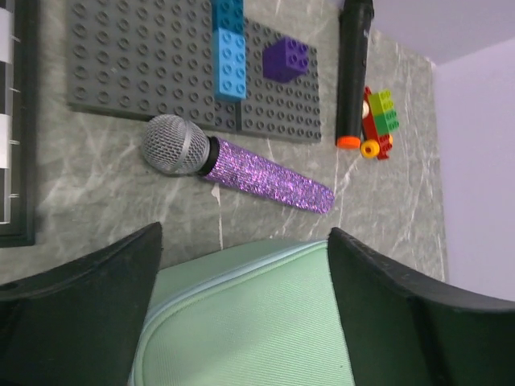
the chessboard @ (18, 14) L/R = Left
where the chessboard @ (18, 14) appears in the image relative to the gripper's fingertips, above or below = Above
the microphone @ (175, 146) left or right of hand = Left
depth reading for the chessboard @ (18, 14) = 21.4 cm
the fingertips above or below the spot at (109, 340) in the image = Above
